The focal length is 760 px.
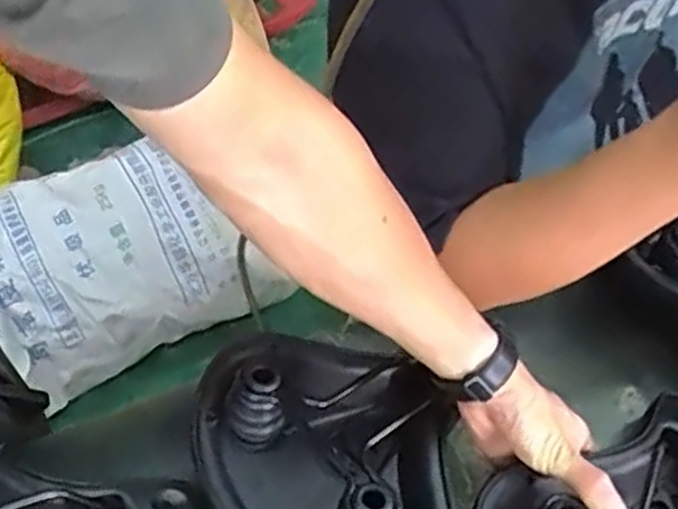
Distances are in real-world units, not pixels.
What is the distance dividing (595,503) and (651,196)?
0.742ft

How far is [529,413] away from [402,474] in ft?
0.38

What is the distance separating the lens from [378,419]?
2.057 ft

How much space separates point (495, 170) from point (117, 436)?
41.3cm

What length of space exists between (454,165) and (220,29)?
0.45 m

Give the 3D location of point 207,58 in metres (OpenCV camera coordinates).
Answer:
(-0.059, -0.087, 0.338)

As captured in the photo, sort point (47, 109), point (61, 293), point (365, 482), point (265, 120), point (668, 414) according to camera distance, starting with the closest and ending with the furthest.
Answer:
1. point (265, 120)
2. point (365, 482)
3. point (668, 414)
4. point (61, 293)
5. point (47, 109)

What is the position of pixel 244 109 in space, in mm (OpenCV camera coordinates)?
(-49, -76, 396)

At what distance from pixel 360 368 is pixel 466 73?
0.845ft

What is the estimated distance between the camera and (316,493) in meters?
0.59

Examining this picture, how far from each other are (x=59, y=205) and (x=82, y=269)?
0.14m

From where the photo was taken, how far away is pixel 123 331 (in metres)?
1.41

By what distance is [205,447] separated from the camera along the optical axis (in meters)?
0.59

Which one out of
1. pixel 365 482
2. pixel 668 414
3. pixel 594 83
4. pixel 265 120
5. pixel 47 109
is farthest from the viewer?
pixel 47 109

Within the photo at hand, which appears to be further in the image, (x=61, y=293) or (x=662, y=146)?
(x=61, y=293)

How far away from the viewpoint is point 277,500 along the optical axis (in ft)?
1.89

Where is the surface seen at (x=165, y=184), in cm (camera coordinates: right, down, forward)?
(-33.4, -13.5, 145.0)

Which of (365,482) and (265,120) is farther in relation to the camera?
(365,482)

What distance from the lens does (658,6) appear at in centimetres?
69.7

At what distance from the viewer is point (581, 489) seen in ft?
1.74

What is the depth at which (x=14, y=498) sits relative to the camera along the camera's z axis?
544 millimetres

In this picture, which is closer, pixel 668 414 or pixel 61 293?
pixel 668 414

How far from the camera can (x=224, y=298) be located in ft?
4.83
